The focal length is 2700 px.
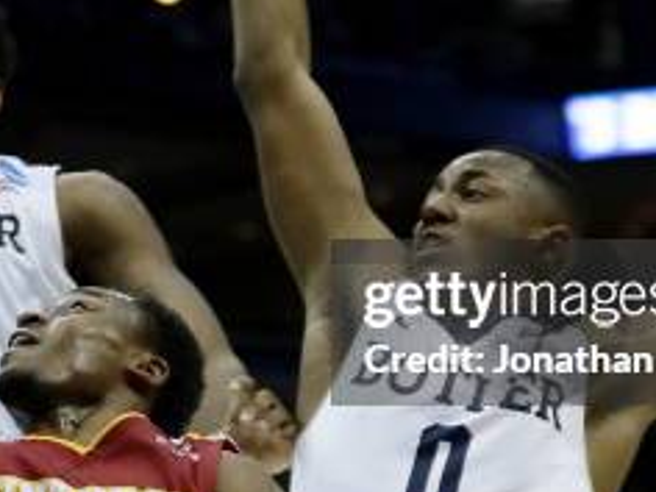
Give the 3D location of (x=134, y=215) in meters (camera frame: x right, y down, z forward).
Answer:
(-0.39, -0.06, 5.50)

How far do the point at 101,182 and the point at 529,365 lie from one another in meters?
1.06

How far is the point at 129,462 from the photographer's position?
4285 mm

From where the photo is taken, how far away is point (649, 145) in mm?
19803

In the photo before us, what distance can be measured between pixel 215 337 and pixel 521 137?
14653mm

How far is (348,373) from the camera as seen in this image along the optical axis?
4.86 m

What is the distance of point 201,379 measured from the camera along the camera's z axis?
476cm

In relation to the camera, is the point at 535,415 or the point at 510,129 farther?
the point at 510,129

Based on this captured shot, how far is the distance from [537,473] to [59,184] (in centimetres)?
128

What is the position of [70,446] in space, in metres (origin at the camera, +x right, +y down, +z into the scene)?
(-0.41, 0.32, 4.33)

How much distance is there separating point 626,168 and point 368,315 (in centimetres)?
1697

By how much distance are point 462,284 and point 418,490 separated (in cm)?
41

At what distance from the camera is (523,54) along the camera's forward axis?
20806mm

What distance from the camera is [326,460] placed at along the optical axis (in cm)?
483

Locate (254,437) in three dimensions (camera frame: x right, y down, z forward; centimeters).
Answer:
(-14, 37, 519)

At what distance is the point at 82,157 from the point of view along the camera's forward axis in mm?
20807

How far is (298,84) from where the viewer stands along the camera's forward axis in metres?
4.88

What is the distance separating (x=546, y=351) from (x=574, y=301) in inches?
6.5

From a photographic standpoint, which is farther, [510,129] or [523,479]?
[510,129]

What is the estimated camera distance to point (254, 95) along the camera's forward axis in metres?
4.89
